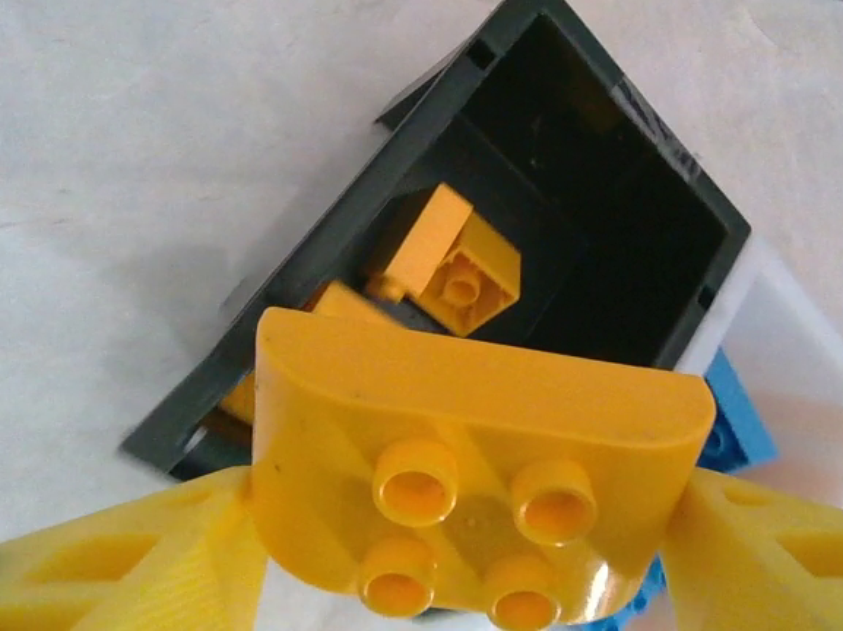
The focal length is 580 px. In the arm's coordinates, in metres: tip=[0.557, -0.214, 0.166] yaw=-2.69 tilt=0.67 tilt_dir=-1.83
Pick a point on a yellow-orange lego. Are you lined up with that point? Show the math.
Yellow-orange lego: at (468, 412)
Going straight down, the gripper lands at: (464, 499)
Gap right in the image ≈ -0.010 m
Gap up in the image ≈ 0.019 m
Image right, in the arm's axes = (cos(yaw), sin(yaw)) = (cos(-2.69), sin(-2.69)) = (-0.900, -0.436)
Image up, in the arm's axes = (-sin(yaw), cos(yaw)) = (0.436, -0.900)
Move = gap right × image right + gap up × image up = -0.010 × (-0.900, -0.436) + 0.019 × (0.436, -0.900) = (0.017, -0.013) m
Target = tip + move = (0.557, -0.214) + (0.017, -0.013) = (0.574, -0.227) m
Length of the move = √(0.017² + (-0.013)²) = 0.021 m
Lined up (within 0.02 m)? 0.021 ≥ 0.02, so no
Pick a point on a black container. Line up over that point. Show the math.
Black container: at (628, 208)
Going straight down, the gripper lands at: (464, 499)
Gap right in the image ≈ 0.118 m
Gap up in the image ≈ 0.069 m
Image right, in the arm's axes = (cos(yaw), sin(yaw)) = (cos(-2.69), sin(-2.69)) = (-0.900, -0.436)
Image up, in the arm's axes = (-sin(yaw), cos(yaw)) = (0.436, -0.900)
Move = gap right × image right + gap up × image up = 0.118 × (-0.900, -0.436) + 0.069 × (0.436, -0.900) = (-0.076, -0.114) m
Target = tip + move = (0.557, -0.214) + (-0.076, -0.114) = (0.481, -0.328) m
Length of the move = √((-0.076)² + (-0.114)²) = 0.137 m
Lined up before the move (within 0.02 m)? 0.137 ≥ 0.02, so no
